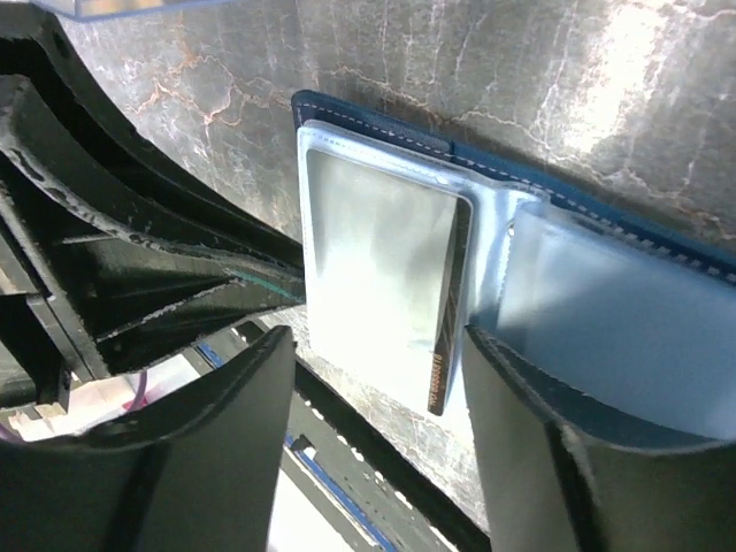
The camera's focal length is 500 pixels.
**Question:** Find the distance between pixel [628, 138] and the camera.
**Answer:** 3.8 in

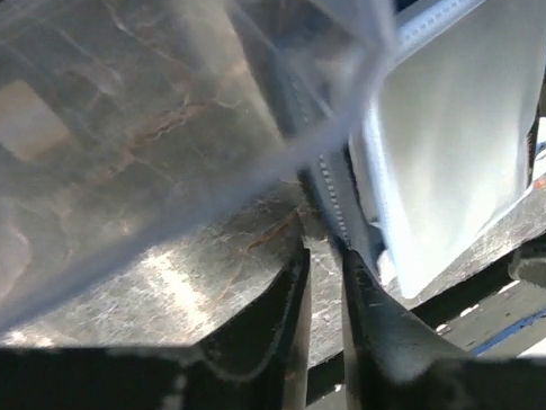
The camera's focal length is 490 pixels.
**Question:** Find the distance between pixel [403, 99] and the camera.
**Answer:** 4.7 in

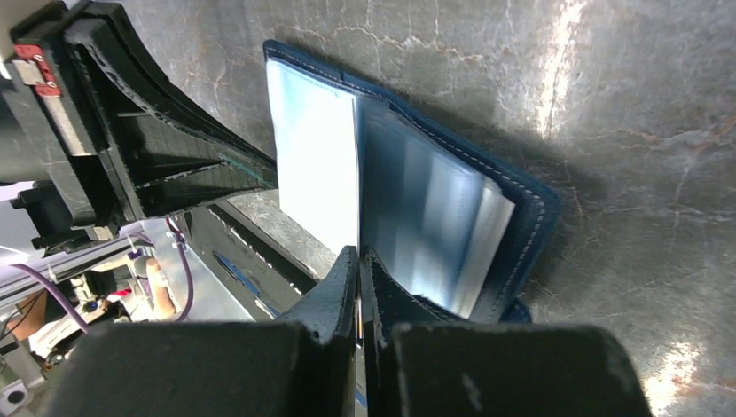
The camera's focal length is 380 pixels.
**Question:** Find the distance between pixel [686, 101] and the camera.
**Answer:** 3.4 in

